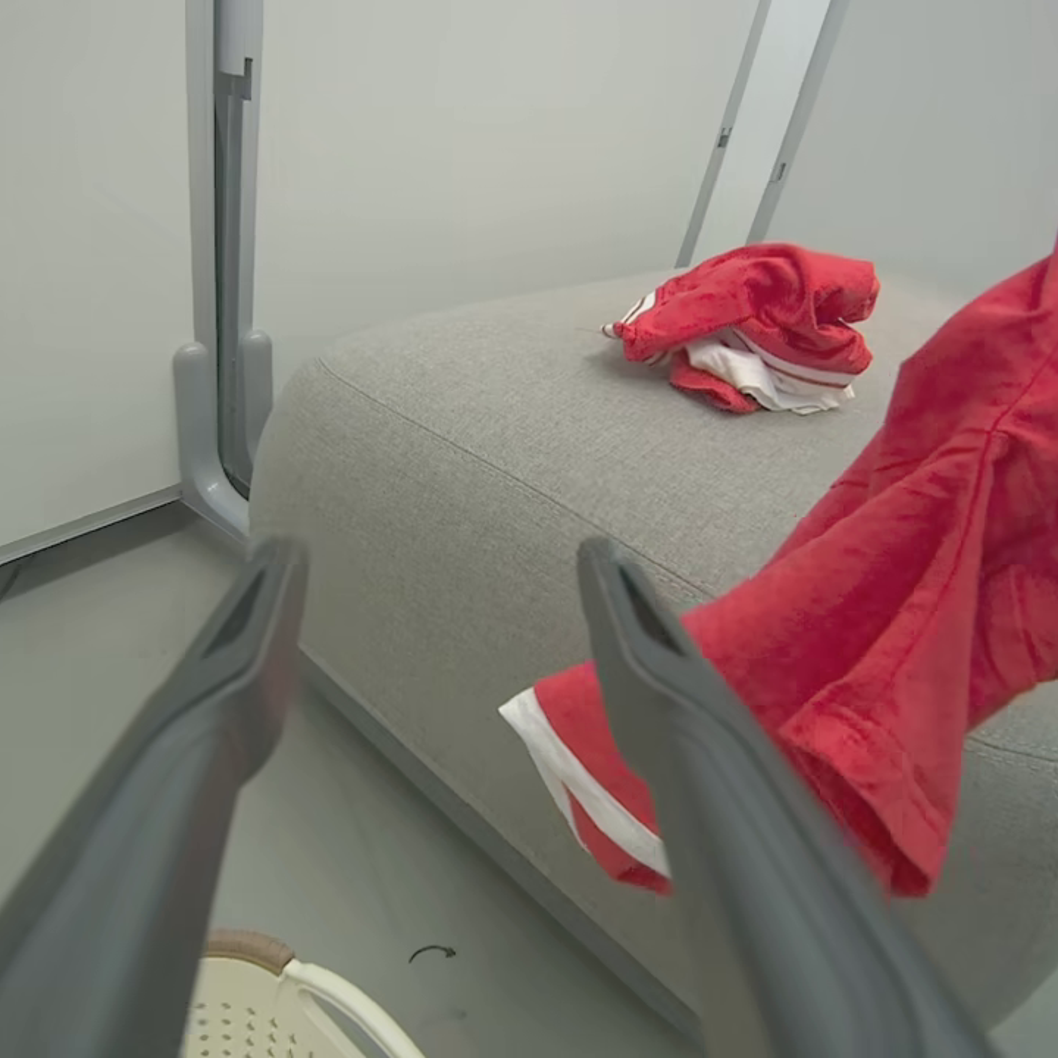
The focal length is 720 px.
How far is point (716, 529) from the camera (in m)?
0.36
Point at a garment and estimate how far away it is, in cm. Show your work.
Position in the image: (751, 318)
Edge pixels: (607, 325), (853, 330)
Size in pixels = sqrt((853 - 607)^2 + (330 - 325)^2) = 246 px
True size ≈ 14.7 cm
Depth = focal length * true size / size in pixels = 720 * 14.7 / 246 = 43.0 cm
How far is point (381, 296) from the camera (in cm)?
90.3
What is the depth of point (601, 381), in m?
0.47
